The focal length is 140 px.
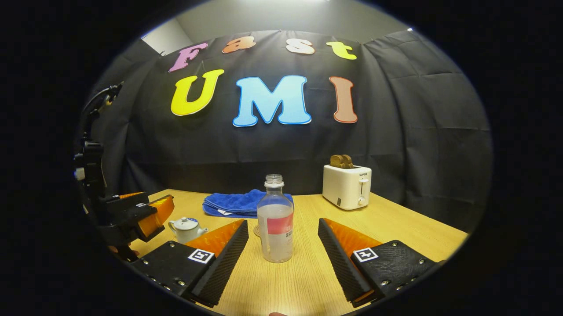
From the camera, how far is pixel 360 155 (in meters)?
0.642

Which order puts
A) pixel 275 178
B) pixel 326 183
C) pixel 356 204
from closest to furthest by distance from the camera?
pixel 275 178, pixel 356 204, pixel 326 183

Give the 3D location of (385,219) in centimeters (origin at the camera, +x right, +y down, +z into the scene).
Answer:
(33.4, 21.4, 32.2)

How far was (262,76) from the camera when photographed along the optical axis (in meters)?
0.617

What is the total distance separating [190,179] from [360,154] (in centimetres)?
91.7

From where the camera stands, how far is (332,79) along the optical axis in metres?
0.615

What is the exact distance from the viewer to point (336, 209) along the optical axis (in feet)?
1.533

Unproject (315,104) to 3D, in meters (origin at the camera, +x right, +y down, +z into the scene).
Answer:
(0.165, -0.314, 0.626)

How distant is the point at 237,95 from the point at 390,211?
0.889 metres

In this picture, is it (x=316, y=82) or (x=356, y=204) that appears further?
(x=316, y=82)

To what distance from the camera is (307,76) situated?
61.7 centimetres

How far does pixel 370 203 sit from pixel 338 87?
661 mm

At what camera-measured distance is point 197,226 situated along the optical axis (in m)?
0.241

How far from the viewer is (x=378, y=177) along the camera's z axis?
25.35 inches

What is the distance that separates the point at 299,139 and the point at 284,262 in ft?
1.799

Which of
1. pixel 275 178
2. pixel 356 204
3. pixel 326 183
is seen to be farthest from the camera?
pixel 326 183

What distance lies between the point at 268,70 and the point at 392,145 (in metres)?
0.848

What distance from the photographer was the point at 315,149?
25.21 inches

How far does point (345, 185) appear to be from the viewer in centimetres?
44.6

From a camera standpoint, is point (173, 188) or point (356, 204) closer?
point (356, 204)

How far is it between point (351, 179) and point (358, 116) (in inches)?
16.77

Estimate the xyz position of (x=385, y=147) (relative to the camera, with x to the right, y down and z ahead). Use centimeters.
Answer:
(58.4, -8.5, 63.3)

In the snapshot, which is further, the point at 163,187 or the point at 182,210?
the point at 163,187
